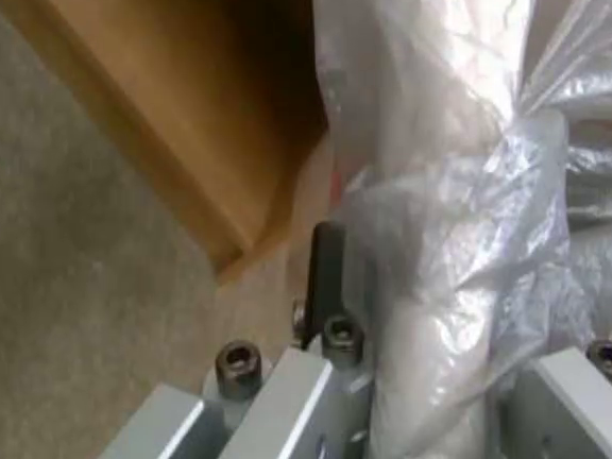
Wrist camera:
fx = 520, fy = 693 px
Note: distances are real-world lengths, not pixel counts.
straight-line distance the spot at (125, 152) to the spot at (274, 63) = 22.9 cm
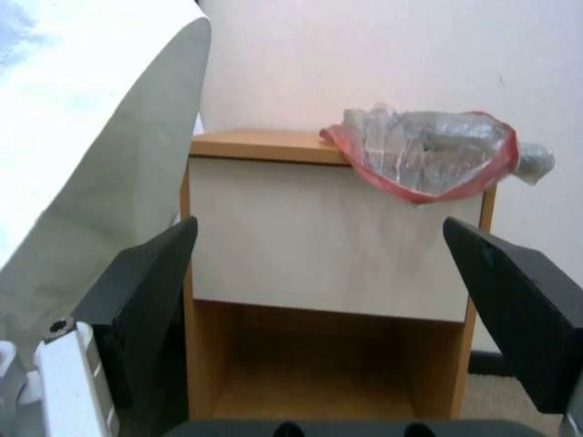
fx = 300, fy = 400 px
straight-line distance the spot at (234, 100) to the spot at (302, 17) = 20.5 cm
